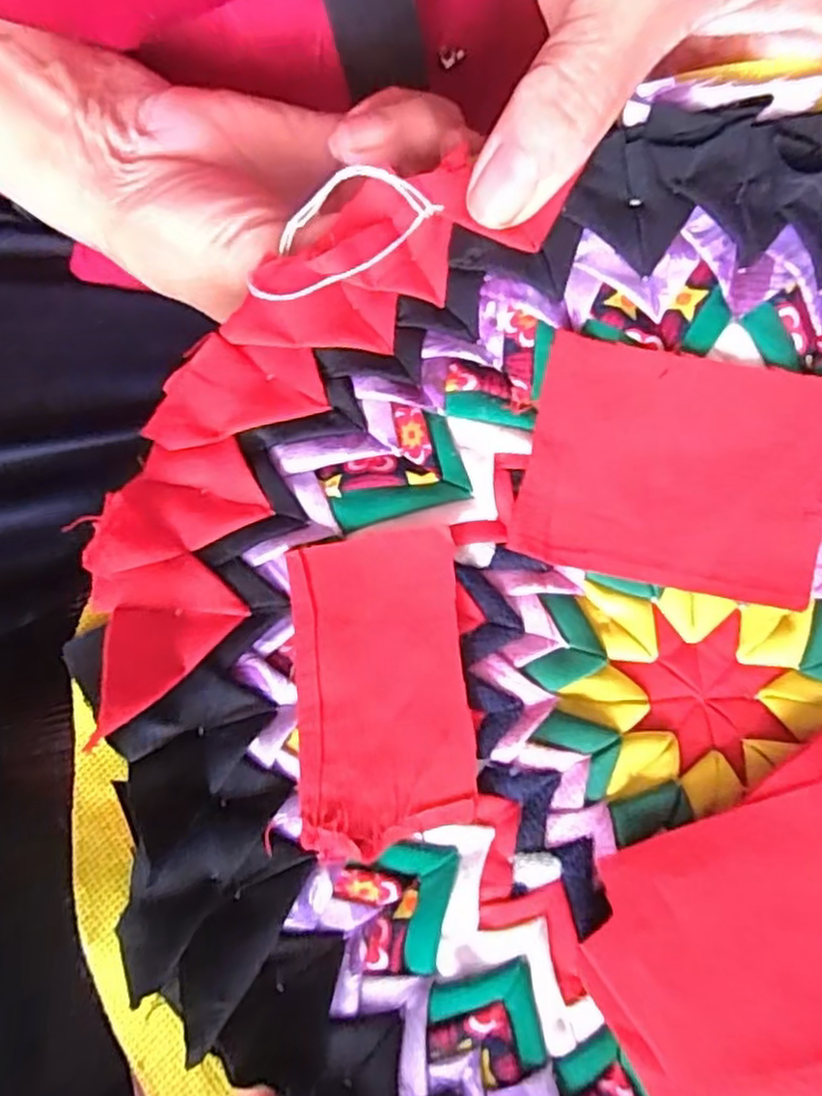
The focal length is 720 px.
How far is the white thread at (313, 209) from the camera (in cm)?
18.3
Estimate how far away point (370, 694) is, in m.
0.163
